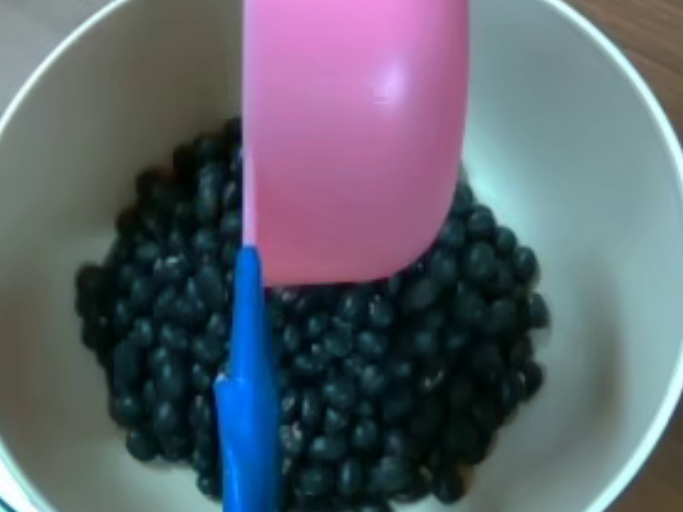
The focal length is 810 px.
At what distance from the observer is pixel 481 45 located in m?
0.222

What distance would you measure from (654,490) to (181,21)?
0.201m

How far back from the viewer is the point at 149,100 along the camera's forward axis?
23.1cm

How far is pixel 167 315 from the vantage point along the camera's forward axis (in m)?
0.221

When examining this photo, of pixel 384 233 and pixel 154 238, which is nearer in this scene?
pixel 384 233

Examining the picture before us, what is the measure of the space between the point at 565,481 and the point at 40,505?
11.4cm

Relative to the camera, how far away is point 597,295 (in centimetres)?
21.3

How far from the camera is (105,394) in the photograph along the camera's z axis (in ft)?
0.725

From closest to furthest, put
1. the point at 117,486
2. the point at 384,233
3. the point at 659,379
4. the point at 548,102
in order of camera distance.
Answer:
the point at 384,233 → the point at 659,379 → the point at 117,486 → the point at 548,102

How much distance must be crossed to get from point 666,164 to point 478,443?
86mm

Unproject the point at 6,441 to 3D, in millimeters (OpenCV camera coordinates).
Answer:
(-73, 41, 167)

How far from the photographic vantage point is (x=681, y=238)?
18.1 cm

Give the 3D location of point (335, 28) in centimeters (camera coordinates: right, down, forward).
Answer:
(-0.1, -3.2, 11.8)

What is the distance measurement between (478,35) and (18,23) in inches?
8.44

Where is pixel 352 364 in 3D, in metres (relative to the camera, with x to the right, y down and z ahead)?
(0.003, 0.030, 0.220)

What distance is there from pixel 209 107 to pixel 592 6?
0.545 feet

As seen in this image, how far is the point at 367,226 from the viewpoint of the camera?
0.417 ft

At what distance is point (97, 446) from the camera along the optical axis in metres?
0.202

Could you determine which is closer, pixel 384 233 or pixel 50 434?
pixel 384 233

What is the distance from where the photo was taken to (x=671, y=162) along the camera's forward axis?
0.185m

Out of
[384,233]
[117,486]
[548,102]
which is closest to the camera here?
[384,233]

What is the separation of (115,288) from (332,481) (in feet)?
0.273
